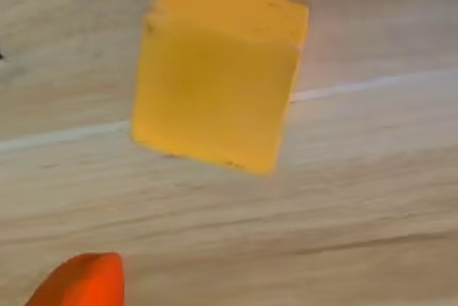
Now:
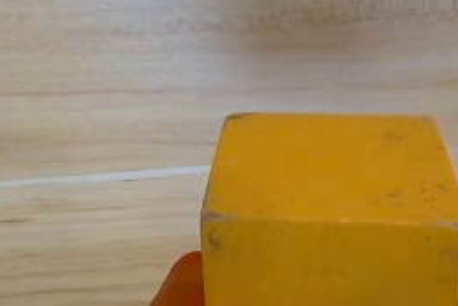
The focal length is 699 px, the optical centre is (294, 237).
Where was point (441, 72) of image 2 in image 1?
out of view
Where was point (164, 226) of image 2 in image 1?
[328, 149]
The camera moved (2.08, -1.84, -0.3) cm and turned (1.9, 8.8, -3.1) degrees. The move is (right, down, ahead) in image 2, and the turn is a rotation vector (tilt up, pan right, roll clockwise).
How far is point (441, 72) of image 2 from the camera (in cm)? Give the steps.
In image 1: out of view, so can't triangulate
Estimated depth ≈ 20.9 cm
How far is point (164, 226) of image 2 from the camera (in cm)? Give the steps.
In image 1: (328, 149)
Lens distortion: small
With the camera's turn undone = (328, 149) rotated by (-1.9, -8.8, 3.1) degrees = (225, 171)
Shift in x = 225 − 164 = 61 px
Pixels from centre = 225 − 294 = -69 px
Depth = (focal length × move right − pixels from centre × move ahead) / shift = (699 × 2.08 − (-69) × (-0.3)) / 61 = (1453.92 − 20.7) / 61 = 1433.22 / 61 = 23.5 cm
